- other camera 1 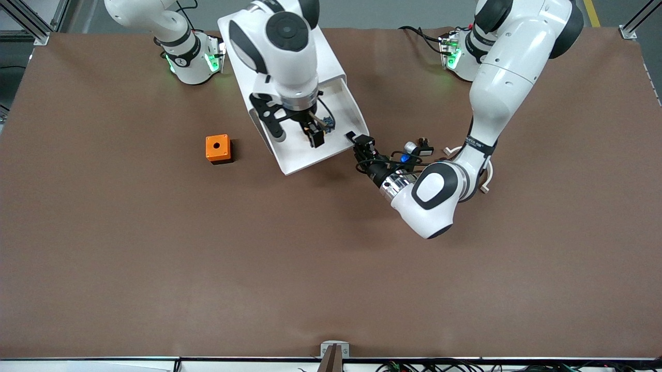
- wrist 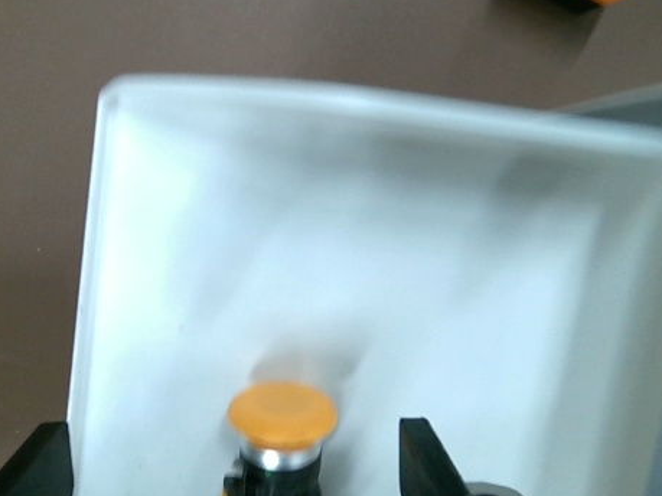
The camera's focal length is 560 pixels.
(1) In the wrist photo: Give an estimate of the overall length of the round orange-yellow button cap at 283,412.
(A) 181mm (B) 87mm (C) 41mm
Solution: C
